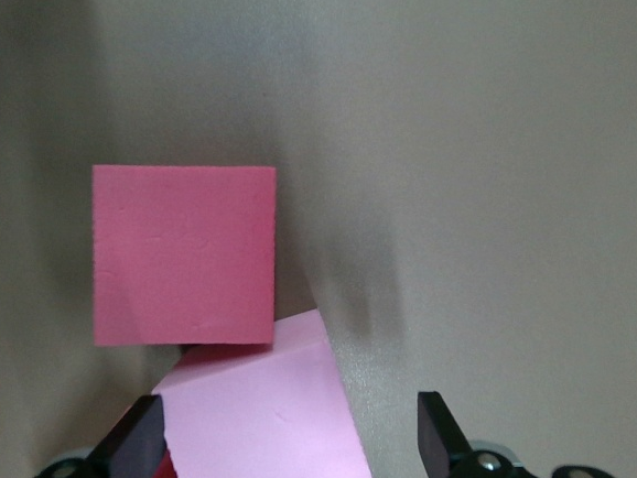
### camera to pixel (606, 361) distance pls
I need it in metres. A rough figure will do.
0.22 metres

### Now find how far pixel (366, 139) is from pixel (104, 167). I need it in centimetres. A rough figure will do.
12 centimetres

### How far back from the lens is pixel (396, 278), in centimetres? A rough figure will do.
21 centimetres

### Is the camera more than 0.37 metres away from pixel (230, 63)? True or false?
False

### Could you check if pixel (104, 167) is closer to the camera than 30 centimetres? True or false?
True

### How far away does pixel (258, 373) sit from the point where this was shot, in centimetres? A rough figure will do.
14 centimetres

